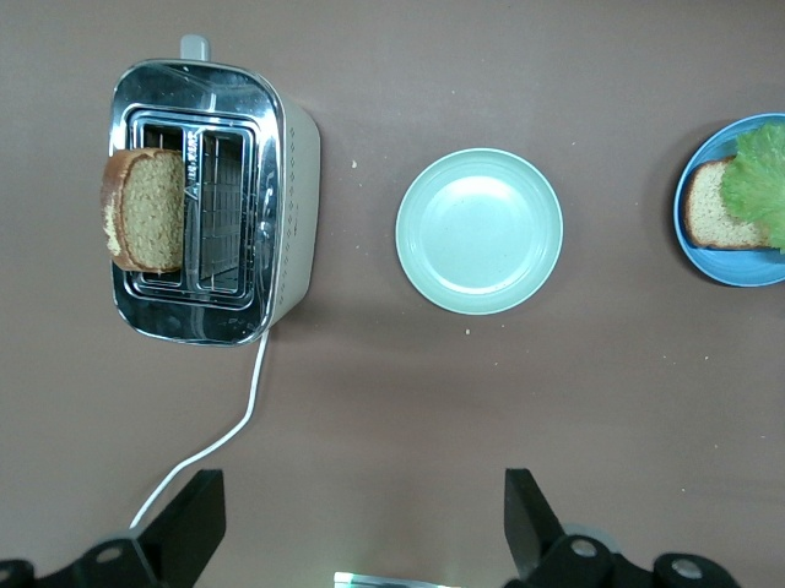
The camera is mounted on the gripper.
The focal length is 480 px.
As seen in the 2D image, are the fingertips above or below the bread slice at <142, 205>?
Below.
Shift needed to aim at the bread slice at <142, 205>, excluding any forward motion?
Left by 200 millimeters, up by 120 millimeters.
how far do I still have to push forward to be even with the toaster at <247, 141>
253 millimeters.
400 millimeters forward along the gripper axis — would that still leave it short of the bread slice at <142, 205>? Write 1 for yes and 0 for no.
0
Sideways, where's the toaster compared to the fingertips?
Left by 117 millimeters.
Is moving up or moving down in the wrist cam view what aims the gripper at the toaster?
Up.
